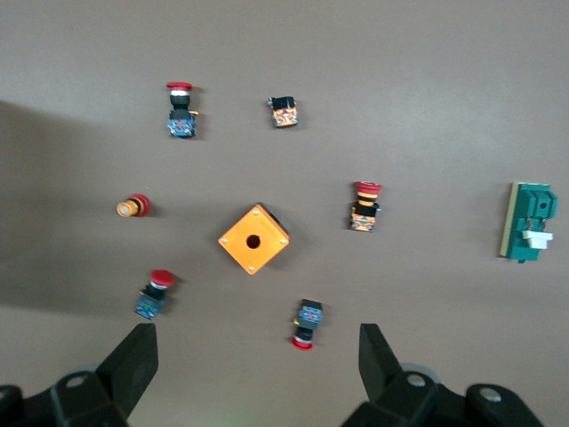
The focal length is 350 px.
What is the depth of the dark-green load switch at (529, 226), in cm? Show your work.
Physical size ≈ 12.1 cm
Endpoints: (523, 261), (537, 184)
Apparent size = √((537 − 523)² + (261 − 184)²) = 78 px
Depth = focal length × physical size / apparent size = 350 × 12.1 / 78 = 54.3 cm
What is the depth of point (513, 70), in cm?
51.2
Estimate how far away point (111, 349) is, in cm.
61.6
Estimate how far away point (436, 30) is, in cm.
50.4
